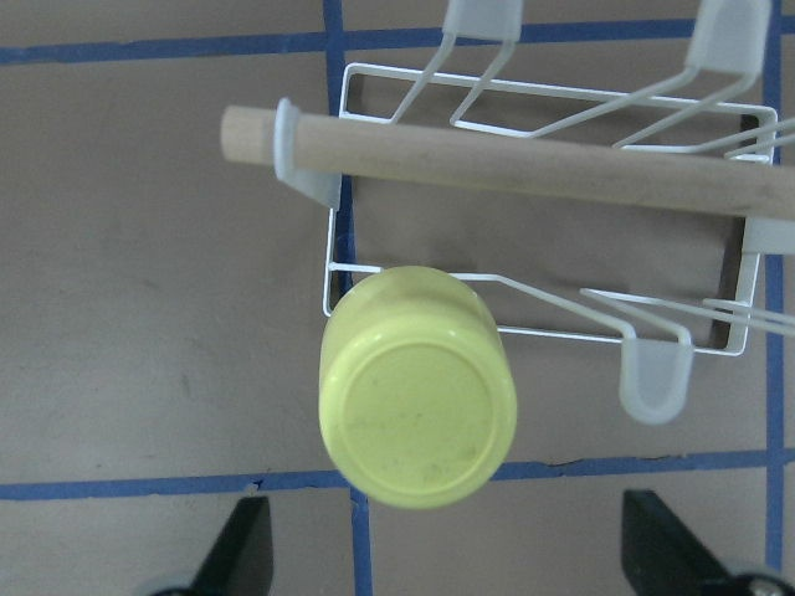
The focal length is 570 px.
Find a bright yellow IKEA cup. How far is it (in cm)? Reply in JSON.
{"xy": [417, 394], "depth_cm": 16.2}
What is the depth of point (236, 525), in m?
0.129
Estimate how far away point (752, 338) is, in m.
0.320
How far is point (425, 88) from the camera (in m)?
0.308
